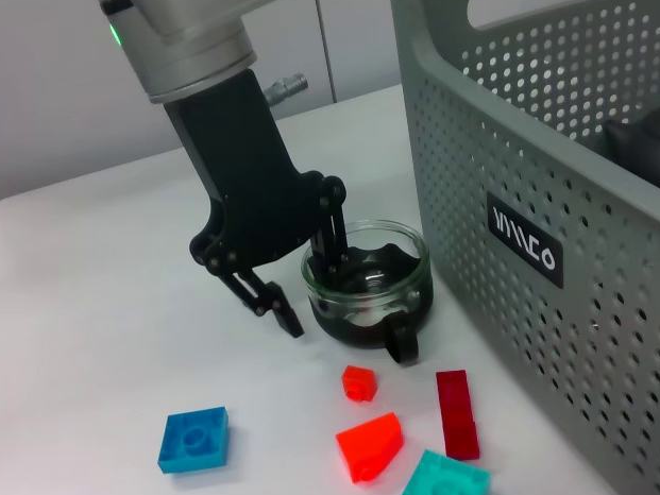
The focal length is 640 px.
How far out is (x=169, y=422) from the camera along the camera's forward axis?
344mm

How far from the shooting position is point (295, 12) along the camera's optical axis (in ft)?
2.114

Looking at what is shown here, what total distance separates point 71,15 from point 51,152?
0.138 metres

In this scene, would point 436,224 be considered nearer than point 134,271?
Yes

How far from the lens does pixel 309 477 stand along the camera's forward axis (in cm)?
31.5

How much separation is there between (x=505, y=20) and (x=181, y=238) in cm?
28.7

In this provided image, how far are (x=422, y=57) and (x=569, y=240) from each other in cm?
11.8

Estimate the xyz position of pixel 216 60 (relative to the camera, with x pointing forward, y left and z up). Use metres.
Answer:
(0.279, 0.049, 0.081)

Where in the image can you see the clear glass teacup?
[368, 283]

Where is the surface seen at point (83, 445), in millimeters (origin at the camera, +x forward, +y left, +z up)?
(358, 135, -109)

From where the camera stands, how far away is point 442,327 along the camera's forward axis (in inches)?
14.97

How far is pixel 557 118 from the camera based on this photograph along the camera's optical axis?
1.486 ft

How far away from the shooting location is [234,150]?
11.89 inches

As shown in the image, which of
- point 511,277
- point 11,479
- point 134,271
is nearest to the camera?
point 511,277

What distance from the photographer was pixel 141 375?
395 mm

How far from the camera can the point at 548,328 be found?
0.903 ft

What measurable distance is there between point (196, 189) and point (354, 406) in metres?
0.302

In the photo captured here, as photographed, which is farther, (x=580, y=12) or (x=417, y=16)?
(x=580, y=12)
